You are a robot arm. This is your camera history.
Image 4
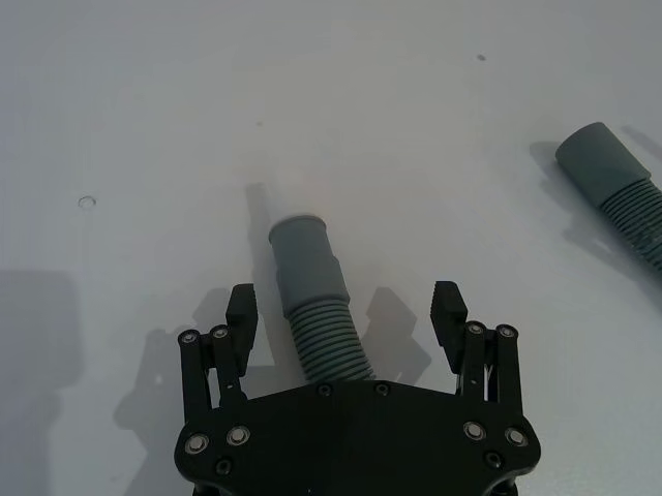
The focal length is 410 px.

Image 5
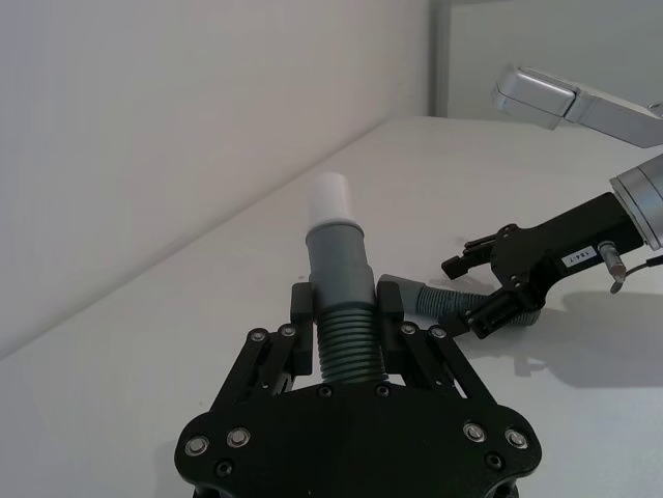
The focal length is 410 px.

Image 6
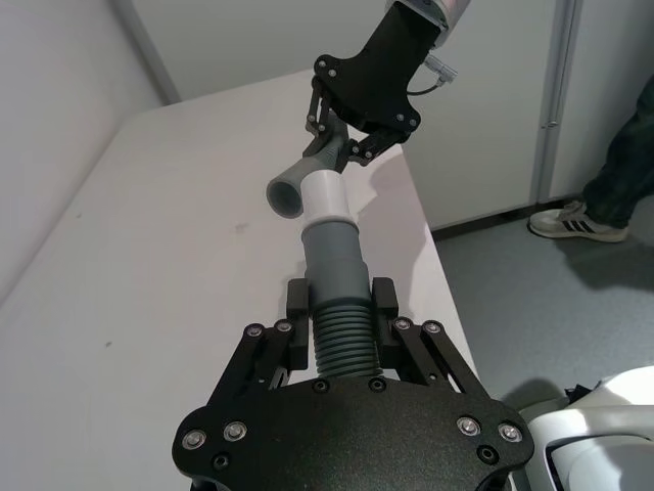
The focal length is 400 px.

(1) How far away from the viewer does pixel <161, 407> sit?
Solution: It's about 32 cm away.
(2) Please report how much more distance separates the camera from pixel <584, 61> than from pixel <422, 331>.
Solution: About 85 cm.
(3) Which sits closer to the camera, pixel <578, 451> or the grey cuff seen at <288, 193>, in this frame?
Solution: Pretty sure it's the grey cuff seen at <288, 193>.
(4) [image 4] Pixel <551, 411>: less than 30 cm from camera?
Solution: Yes.
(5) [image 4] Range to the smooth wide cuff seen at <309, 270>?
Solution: 16 cm from the camera.
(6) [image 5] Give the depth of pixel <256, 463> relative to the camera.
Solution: Close to 10 cm.
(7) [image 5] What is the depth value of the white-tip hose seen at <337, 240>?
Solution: 18 cm or so.
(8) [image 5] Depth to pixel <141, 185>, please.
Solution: Around 44 cm.
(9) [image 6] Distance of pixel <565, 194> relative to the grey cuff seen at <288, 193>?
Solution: 133 cm
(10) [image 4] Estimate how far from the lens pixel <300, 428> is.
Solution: Roughly 11 cm from the viewpoint.
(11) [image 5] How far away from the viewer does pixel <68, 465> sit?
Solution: Around 26 cm.
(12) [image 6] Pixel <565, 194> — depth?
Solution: Pixel <565, 194> sits about 130 cm away.
